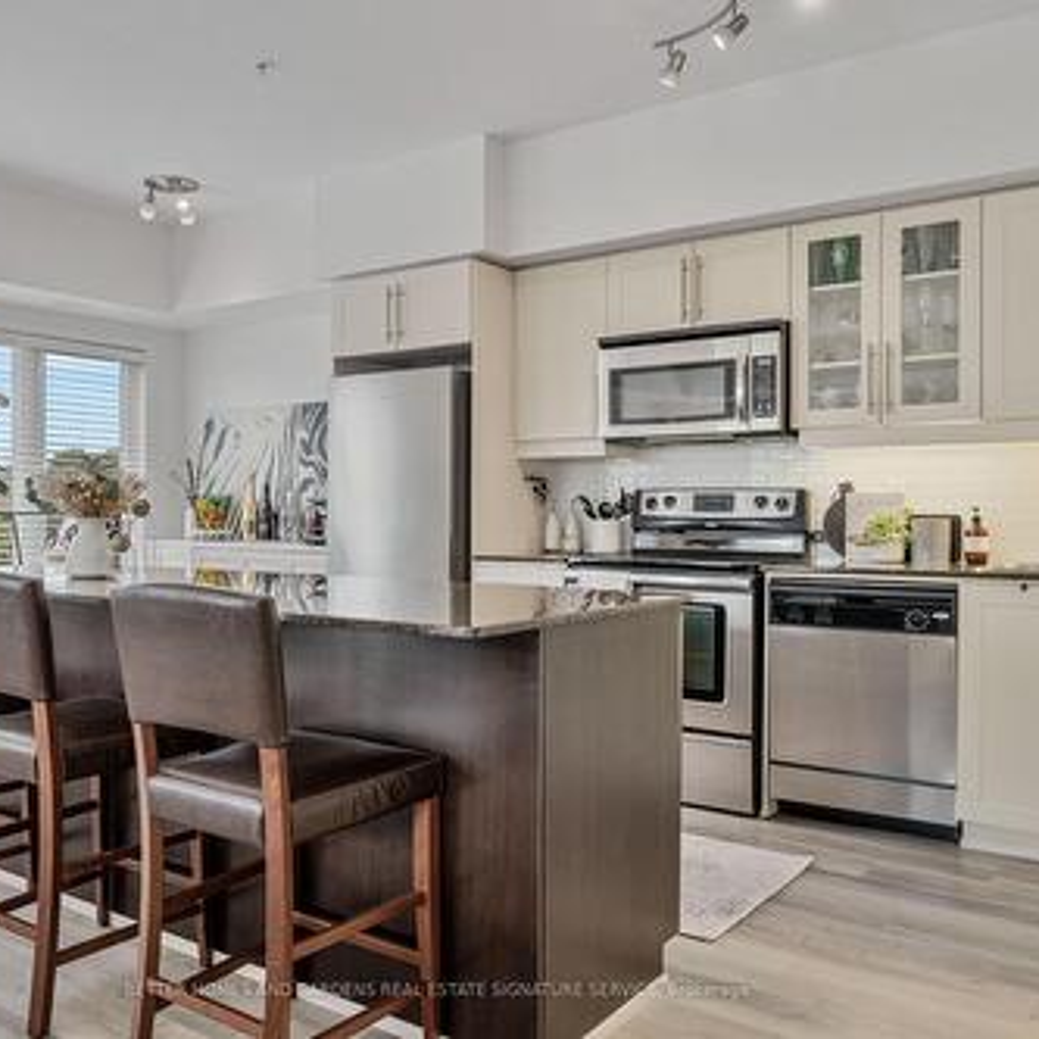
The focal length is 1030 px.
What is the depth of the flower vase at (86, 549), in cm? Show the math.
Edges: (89, 517), (89, 580)
Actual size ≈ 18.9 cm
Size in pixels = 580 − 517 = 63 px
Distance from the camera = focal length × actual size ÷ size in pixels = 1030 × 18.9 ÷ 63 = 309.0 cm
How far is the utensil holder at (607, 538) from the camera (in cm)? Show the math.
Edges: (582, 535), (627, 535)
Actual size ≈ 21.5 cm
Size in pixels = 627 − 582 = 45 px
Distance from the camera = focal length × actual size ÷ size in pixels = 1030 × 21.5 ÷ 45 = 492.1 cm
